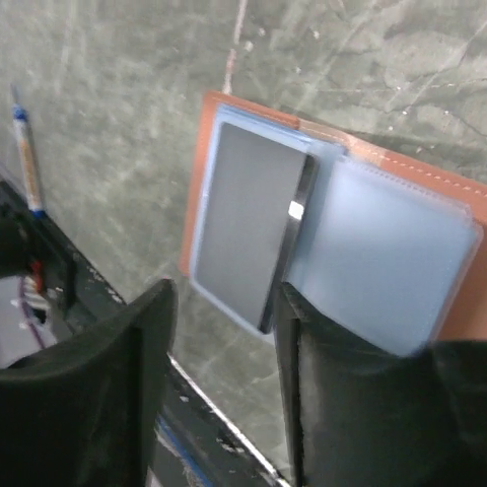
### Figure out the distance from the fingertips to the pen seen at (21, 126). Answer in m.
0.334 meters.

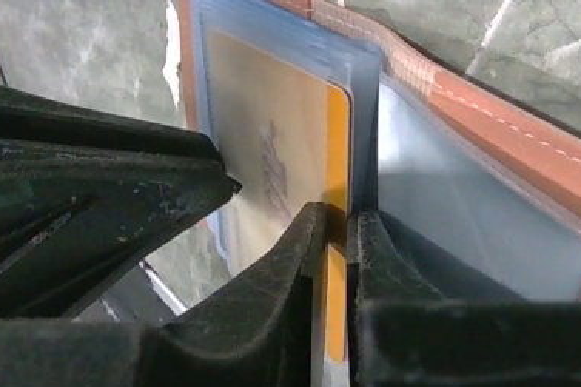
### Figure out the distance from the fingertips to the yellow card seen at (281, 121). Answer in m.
0.030 meters.

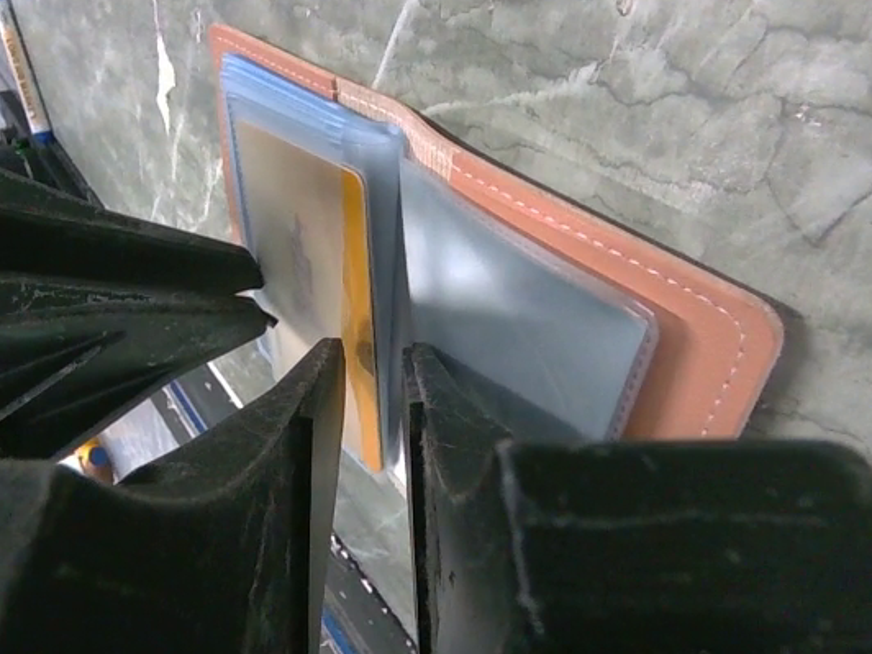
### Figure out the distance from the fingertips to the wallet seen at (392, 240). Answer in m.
0.025 meters.

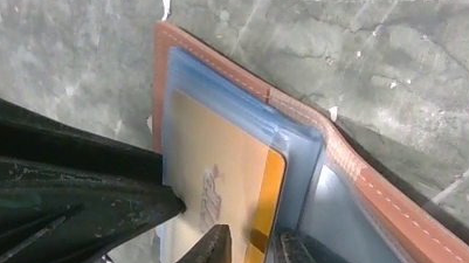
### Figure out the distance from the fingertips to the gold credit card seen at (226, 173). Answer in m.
0.024 meters.

